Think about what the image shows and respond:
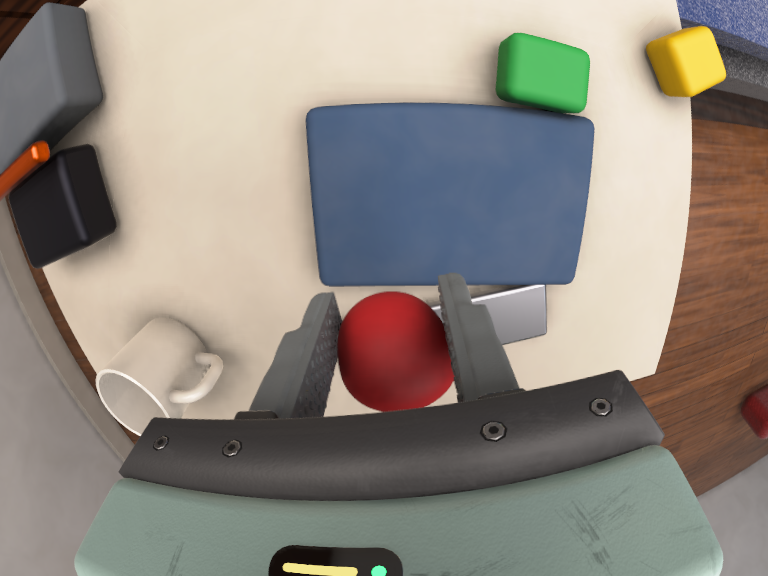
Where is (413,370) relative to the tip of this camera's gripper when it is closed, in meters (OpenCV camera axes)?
(0.008, 0.023, -0.029)

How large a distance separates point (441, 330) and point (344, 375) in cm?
4.2

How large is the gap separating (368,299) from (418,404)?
4.5 centimetres

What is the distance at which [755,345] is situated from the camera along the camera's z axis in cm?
124.3

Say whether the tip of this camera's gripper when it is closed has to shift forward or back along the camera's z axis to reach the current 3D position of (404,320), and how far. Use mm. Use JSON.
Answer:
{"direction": "back", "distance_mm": 24}

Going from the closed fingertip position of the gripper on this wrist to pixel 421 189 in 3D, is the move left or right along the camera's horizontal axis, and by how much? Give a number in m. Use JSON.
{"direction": "right", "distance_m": 0.022}

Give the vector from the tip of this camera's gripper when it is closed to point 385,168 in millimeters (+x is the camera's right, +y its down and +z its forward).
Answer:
(-1, -83, 63)

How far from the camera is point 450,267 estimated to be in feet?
0.803

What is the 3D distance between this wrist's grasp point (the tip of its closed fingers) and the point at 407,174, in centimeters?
10.3

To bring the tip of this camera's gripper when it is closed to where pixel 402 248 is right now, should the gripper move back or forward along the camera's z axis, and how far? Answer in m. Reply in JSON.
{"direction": "forward", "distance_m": 0.087}

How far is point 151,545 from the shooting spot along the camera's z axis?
0.039 meters

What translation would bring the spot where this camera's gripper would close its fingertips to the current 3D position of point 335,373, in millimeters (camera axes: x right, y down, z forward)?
(-48, 74, 168)

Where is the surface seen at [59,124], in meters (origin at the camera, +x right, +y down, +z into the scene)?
(-0.275, -0.138, 0.183)

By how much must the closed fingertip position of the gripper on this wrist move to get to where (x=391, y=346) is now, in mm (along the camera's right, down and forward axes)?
(0, 14, -28)

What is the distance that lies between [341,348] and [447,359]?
0.041 m

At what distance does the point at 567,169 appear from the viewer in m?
0.208

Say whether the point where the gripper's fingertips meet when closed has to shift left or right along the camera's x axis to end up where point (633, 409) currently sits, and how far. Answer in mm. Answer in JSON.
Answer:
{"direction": "right", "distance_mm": 43}

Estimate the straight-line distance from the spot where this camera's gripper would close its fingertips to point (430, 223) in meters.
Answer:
0.097

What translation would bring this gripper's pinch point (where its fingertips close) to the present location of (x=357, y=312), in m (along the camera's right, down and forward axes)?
(-0.012, 0.003, -0.018)

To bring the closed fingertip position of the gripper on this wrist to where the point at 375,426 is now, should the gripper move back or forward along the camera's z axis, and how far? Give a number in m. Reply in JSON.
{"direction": "back", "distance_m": 0.091}
